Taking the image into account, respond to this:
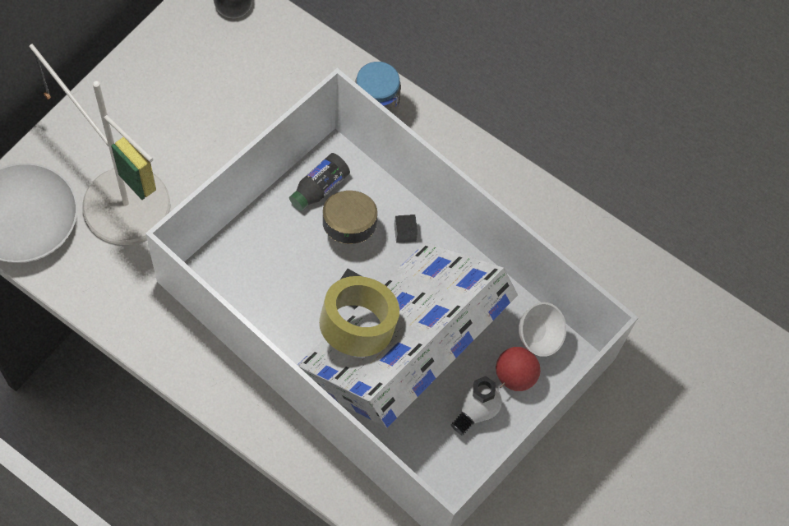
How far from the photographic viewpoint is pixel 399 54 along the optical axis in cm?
333.3

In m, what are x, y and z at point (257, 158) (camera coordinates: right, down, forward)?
(-0.209, -0.160, 2.118)

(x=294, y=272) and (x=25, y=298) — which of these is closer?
(x=294, y=272)

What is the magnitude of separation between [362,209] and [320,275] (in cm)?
12.7

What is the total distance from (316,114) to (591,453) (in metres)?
0.68

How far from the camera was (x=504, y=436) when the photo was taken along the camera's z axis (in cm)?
207.9

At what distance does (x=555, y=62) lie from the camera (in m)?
3.35

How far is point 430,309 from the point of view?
6.624ft

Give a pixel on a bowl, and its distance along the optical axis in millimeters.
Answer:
(542,329), 2116 millimeters

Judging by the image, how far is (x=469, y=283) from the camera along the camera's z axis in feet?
6.64

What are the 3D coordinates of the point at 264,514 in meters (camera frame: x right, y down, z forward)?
(-0.267, 0.515, 2.839)

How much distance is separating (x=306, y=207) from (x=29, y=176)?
1.444 feet

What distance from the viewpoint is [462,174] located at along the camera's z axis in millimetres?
2073

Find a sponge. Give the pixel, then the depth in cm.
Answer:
[133,168], 190.8 cm

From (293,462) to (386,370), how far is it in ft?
0.72

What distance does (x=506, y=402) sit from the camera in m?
2.10

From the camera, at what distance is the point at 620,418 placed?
2104 mm

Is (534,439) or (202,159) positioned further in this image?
(202,159)

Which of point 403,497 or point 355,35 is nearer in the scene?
point 403,497
